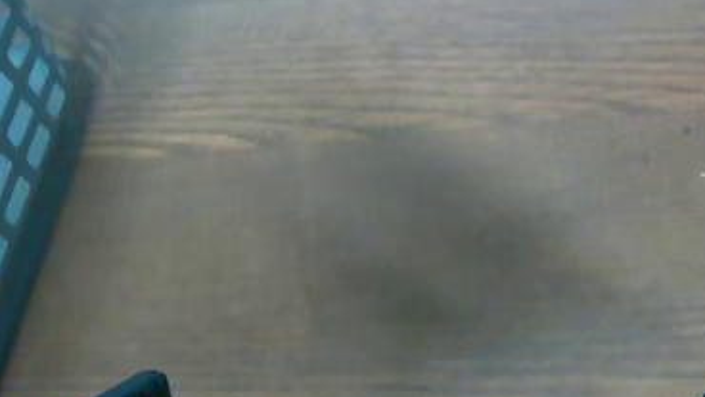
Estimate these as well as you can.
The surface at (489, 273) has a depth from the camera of 36.3 centimeters.
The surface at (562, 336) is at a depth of 33.8 centimeters.
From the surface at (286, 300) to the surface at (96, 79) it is 23.3 centimeters.
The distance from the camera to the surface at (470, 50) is 44.6 centimeters.
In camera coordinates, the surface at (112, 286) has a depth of 39.4 centimeters.
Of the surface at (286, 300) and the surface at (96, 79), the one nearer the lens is the surface at (286, 300).
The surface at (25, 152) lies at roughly 37.3 centimeters from the camera.
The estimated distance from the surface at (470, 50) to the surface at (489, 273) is 17.3 centimeters.
